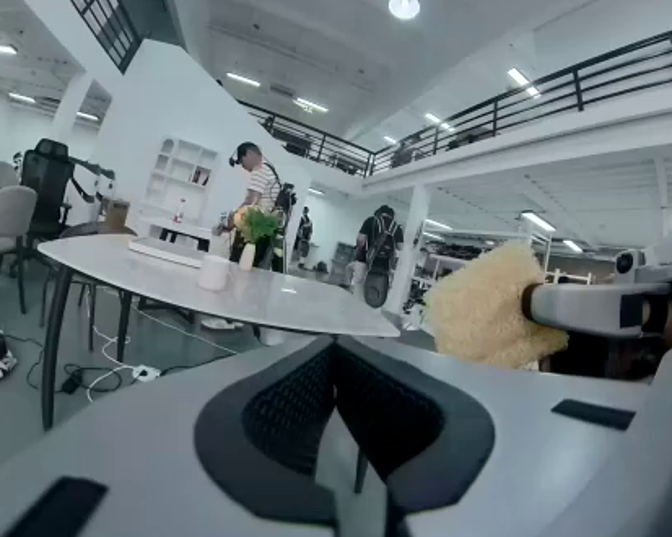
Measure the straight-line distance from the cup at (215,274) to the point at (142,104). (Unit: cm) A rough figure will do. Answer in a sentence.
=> The vector from the cup at (215,274) to the point at (142,104) has a length of 405 centimeters.
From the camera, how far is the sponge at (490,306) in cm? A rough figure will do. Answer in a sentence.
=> Seen from the camera, the sponge at (490,306) lies at a depth of 15 centimeters.
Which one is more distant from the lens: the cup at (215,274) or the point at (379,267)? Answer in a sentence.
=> Measured from the camera, the farther of the cup at (215,274) and the point at (379,267) is the point at (379,267).
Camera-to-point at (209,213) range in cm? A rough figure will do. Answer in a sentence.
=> The z-distance from the camera to the point at (209,213) is 344 centimeters.
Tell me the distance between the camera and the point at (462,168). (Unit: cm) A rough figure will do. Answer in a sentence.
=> Relative to the camera, the point at (462,168) sits at a depth of 320 centimeters.
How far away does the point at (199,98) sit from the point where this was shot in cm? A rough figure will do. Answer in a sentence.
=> In camera coordinates, the point at (199,98) has a depth of 297 centimeters.
